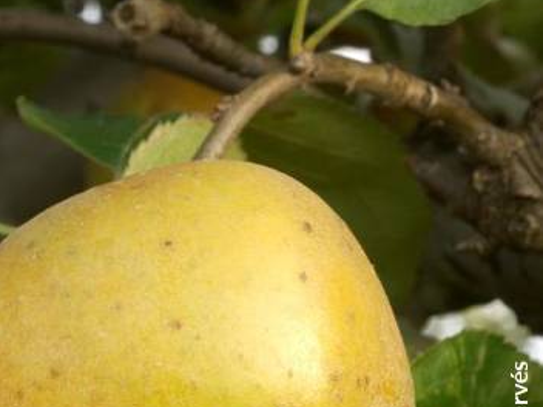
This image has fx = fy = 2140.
Question: Farther one, the twig near (304, 73) or the green leaf near (350, 178)?
Options: the green leaf | the twig
Answer: the green leaf

